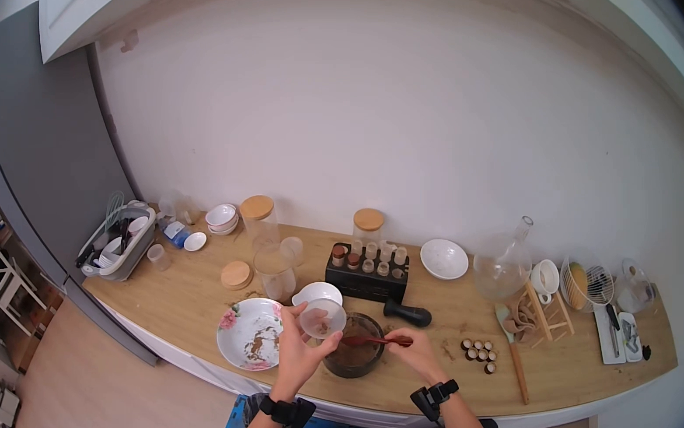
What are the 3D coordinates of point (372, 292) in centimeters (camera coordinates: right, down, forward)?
(7.9, 20.3, 67.7)

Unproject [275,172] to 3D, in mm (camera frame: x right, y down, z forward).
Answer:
(-209, -133, 830)

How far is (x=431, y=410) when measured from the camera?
36.5 centimetres

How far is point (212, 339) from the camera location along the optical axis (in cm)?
58.2

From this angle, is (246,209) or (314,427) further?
(314,427)

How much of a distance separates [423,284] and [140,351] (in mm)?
1431

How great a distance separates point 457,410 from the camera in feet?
1.02

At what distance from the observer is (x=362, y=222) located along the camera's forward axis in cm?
74.3

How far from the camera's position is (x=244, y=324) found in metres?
0.62

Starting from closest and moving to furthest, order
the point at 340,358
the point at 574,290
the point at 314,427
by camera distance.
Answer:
1. the point at 340,358
2. the point at 574,290
3. the point at 314,427

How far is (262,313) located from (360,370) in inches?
11.73

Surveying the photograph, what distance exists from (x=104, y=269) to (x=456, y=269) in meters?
1.10

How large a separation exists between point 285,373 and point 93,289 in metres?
0.92

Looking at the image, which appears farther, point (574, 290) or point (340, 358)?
point (574, 290)

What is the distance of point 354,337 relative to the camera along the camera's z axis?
0.54 metres

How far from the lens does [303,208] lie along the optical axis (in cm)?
85.7

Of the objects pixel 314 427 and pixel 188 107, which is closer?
pixel 188 107

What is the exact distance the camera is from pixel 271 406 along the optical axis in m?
0.30

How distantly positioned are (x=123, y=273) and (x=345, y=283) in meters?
0.76

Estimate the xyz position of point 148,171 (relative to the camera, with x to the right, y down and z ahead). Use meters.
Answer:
(-0.736, -0.176, 0.829)

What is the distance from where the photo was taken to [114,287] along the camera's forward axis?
2.231ft

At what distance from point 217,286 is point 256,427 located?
1.664ft

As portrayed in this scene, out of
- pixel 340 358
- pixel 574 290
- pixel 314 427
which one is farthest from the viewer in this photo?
pixel 314 427
